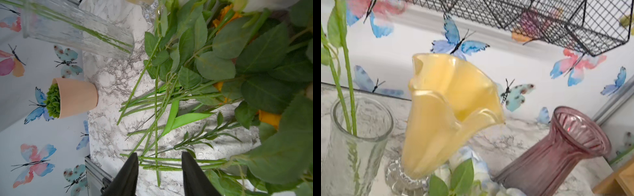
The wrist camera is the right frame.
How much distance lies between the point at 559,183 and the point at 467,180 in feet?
0.531

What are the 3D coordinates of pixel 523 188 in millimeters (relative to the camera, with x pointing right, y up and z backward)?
(76, -155, -520)

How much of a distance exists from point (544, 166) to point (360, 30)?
43.9 cm

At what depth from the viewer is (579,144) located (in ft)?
1.508

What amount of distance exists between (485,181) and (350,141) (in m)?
0.294

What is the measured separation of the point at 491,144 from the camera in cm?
71.4

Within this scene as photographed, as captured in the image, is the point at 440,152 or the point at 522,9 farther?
the point at 522,9

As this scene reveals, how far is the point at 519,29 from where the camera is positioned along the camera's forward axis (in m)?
0.683

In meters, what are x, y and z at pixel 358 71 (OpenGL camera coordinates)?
(-0.282, 0.060, -0.599)

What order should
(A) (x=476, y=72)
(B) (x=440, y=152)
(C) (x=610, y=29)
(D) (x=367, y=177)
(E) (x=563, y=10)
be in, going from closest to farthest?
(D) (x=367, y=177)
(B) (x=440, y=152)
(A) (x=476, y=72)
(E) (x=563, y=10)
(C) (x=610, y=29)

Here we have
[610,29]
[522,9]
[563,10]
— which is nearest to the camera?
[522,9]

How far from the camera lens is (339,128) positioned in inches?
10.59

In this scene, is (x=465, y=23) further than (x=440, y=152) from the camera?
Yes

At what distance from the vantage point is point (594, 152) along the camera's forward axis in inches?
18.52

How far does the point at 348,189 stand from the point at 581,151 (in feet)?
1.148

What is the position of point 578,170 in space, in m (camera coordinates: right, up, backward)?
(0.254, -0.187, -0.813)

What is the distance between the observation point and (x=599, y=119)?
3.287 feet

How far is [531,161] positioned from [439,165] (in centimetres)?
17.3

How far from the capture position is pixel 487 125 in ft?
1.264

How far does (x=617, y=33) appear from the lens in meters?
0.814

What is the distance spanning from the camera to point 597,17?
76.2 centimetres

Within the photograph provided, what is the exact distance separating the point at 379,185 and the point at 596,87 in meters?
0.710

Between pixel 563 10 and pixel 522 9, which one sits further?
pixel 563 10
